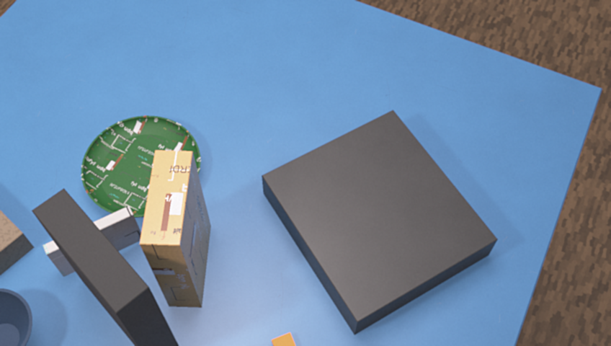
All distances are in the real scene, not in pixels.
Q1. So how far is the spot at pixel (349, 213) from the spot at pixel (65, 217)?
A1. Around 328 millimetres

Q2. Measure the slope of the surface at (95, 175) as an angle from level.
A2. Around 25 degrees

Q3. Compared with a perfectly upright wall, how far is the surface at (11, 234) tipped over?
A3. Around 90 degrees

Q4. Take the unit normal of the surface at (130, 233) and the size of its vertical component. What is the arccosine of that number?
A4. Around 90 degrees

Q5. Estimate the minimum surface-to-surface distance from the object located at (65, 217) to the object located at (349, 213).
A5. Around 181 millimetres

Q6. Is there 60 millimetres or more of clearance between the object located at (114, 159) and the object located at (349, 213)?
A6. Yes

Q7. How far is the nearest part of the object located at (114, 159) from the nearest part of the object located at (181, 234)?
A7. Around 19 millimetres

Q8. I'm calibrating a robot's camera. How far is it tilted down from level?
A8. Around 59 degrees

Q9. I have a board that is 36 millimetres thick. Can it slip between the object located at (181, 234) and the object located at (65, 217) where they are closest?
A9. No

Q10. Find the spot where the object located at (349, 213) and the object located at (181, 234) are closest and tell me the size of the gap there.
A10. Around 80 millimetres

